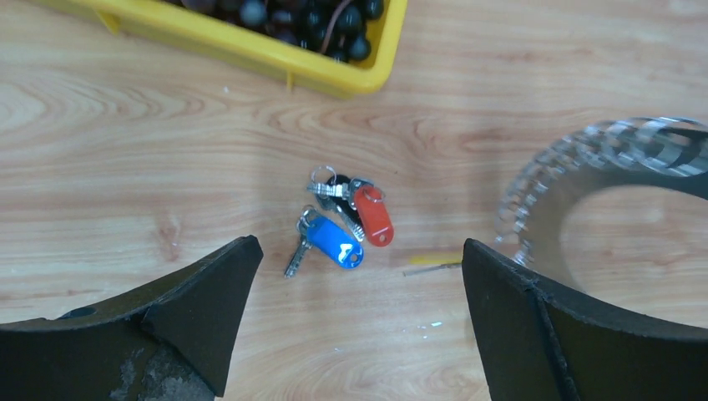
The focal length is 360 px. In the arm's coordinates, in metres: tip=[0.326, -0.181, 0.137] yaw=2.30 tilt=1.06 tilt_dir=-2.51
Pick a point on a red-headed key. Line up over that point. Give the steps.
Red-headed key: at (374, 215)
Spot straight below the gripper: (326, 252)
Offset right in the picture ≈ 0.035 m
Offset up in the picture ≈ 0.027 m
Picture right, in the arm's axes = (cos(yaw), sin(yaw)) = (cos(2.30), sin(2.30)) = (-0.666, 0.746)
Picture up, in the arm's axes = (-sin(yaw), cos(yaw)) = (-0.746, -0.666)
Move = offset right × picture right + offset up × picture up = 0.035 × (-0.666, 0.746) + 0.027 × (-0.746, -0.666) = (-0.043, 0.008) m
Target = tip + move = (0.326, -0.181) + (-0.043, 0.008) = (0.283, -0.173) m
Length of the move = √((-0.043)² + 0.008²) = 0.044 m
Already lined up (within 0.02 m)? 0.044 ≥ 0.02, so no
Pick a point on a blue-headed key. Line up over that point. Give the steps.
Blue-headed key: at (338, 242)
Spot straight below the gripper: (326, 252)
Offset right in the picture ≈ 0.009 m
Offset up in the picture ≈ 0.007 m
Picture right, in the arm's axes = (cos(yaw), sin(yaw)) = (cos(2.30), sin(2.30)) = (-0.666, 0.746)
Picture up, in the arm's axes = (-sin(yaw), cos(yaw)) = (-0.746, -0.666)
Move = offset right × picture right + offset up × picture up = 0.009 × (-0.666, 0.746) + 0.007 × (-0.746, -0.666) = (-0.011, 0.002) m
Target = tip + move = (0.326, -0.181) + (-0.011, 0.002) = (0.315, -0.179) m
Length of the move = √((-0.011)² + 0.002²) = 0.011 m
Already lined up (within 0.02 m)? 0.011 < 0.02, so yes
